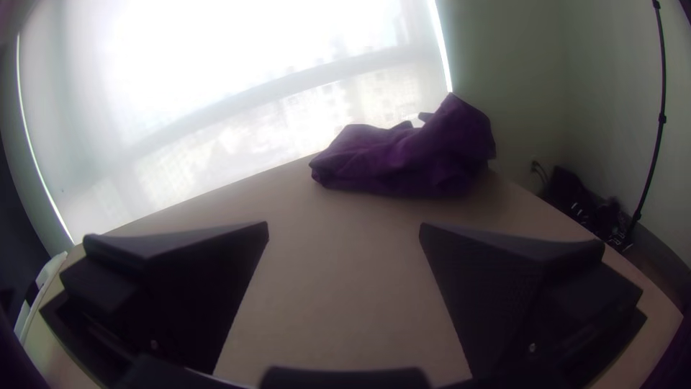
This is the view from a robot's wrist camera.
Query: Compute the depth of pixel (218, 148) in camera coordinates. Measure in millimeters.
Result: ~686 mm
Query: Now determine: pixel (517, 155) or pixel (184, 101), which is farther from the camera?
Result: Pixel (517, 155)
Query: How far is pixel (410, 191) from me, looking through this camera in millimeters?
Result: ~310 mm
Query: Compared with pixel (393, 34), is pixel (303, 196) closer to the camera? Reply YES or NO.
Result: YES
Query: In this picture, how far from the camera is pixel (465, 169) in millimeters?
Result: ~265 mm
